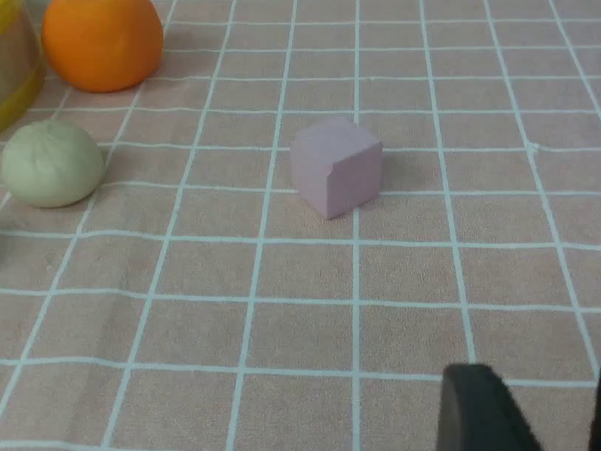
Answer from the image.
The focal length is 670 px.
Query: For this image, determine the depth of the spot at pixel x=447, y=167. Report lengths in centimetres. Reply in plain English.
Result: The photo places the spot at pixel x=447, y=167 at a depth of 39 centimeters.
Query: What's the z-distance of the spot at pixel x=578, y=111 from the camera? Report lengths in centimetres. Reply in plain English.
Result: Seen from the camera, the spot at pixel x=578, y=111 lies at a depth of 43 centimeters.
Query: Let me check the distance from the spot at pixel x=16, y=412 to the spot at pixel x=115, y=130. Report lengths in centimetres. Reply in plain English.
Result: The distance from the spot at pixel x=16, y=412 to the spot at pixel x=115, y=130 is 21 centimeters.
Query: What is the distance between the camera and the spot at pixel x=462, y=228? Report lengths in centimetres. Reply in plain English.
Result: The camera sees the spot at pixel x=462, y=228 at a depth of 35 centimeters.
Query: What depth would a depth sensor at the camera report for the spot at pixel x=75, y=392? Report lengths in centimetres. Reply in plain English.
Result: By my estimate, the spot at pixel x=75, y=392 is 28 centimeters from the camera.
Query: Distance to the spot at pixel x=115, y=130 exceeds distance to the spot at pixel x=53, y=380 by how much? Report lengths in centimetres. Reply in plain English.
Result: The extra depth of the spot at pixel x=115, y=130 over the spot at pixel x=53, y=380 is 14 centimeters.
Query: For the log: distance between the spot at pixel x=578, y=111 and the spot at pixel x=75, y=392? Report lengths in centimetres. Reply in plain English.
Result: Going straight from the spot at pixel x=578, y=111 to the spot at pixel x=75, y=392 covers 34 centimeters.
